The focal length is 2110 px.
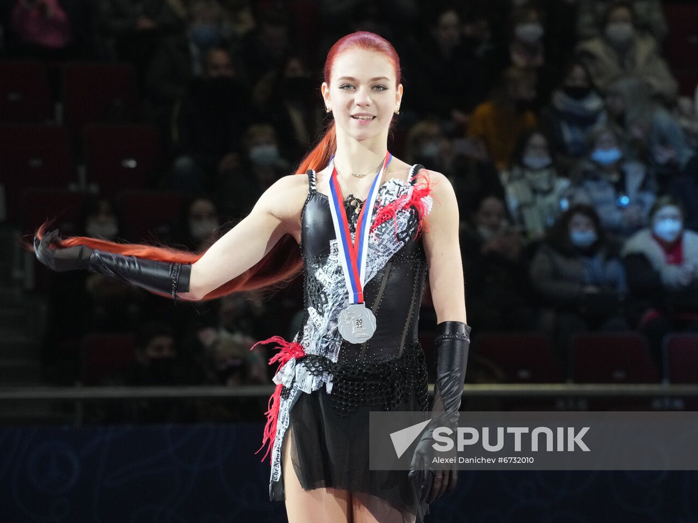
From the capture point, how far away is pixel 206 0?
51.5 ft

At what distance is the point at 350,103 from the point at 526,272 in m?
7.72

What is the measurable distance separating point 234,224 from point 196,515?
1840 mm

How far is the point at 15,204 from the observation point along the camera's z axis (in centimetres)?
1394

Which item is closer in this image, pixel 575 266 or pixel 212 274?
pixel 212 274

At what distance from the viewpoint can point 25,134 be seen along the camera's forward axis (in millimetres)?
13798

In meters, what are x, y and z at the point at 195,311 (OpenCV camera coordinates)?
(-0.87, 0.29, 11.97)

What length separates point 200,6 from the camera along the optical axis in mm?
15668

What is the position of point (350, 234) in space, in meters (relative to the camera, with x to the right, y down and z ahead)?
(0.00, -0.07, 5.37)

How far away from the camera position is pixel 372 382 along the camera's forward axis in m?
5.33

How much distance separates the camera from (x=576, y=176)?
47.6 ft

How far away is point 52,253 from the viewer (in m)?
5.96

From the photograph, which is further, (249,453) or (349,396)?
(249,453)

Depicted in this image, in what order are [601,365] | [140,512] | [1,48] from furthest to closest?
[1,48]
[601,365]
[140,512]

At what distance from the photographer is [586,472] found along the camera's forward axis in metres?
8.86

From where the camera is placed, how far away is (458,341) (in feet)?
17.5

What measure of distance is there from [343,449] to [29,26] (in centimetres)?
1041

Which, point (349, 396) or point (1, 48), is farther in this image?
point (1, 48)

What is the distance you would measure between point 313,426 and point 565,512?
12.1 feet

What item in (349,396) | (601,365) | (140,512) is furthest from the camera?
(601,365)

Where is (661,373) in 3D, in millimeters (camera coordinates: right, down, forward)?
(1867, 668, 12592)

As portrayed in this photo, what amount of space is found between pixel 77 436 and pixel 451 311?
3786 mm

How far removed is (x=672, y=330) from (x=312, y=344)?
7.92m
